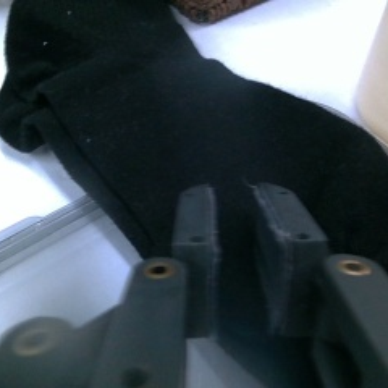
the surface at <75, 157> z distance from camera - 12.4 cm
the sock located at <184, 114> z-depth - 14.0 cm
depth to the surface at <59, 41> - 16.7 cm
